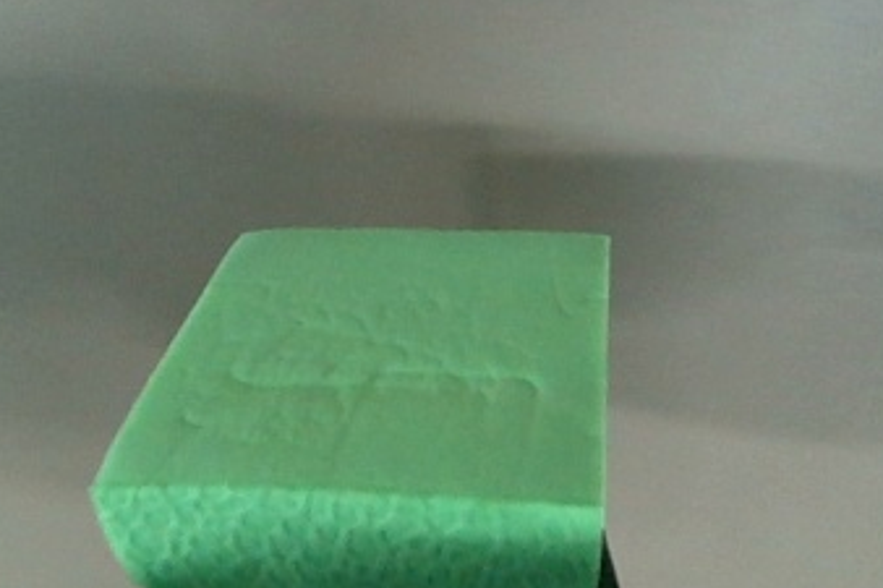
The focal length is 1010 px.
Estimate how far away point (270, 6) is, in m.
0.195
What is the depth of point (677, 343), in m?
0.221
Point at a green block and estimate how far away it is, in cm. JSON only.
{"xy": [351, 474], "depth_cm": 10.9}
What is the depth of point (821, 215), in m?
0.199
